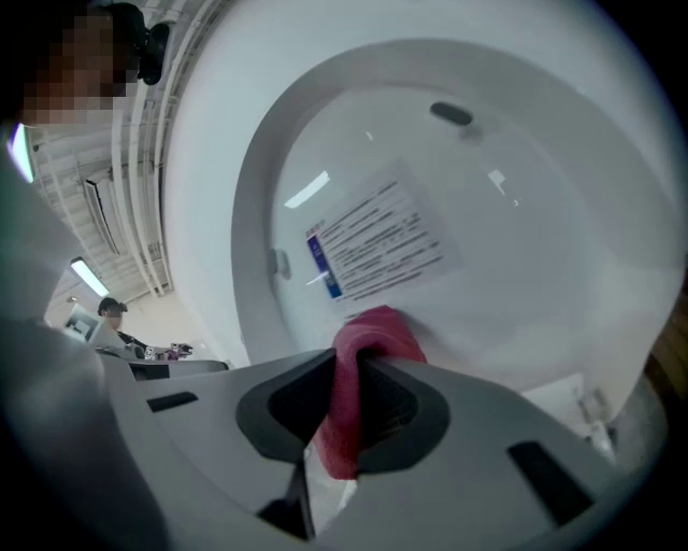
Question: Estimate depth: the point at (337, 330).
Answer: 19.5 centimetres

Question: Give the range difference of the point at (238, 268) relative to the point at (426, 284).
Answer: 7.3 centimetres

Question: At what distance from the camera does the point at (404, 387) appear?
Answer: 5.9 centimetres

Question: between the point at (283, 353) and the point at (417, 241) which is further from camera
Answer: the point at (283, 353)

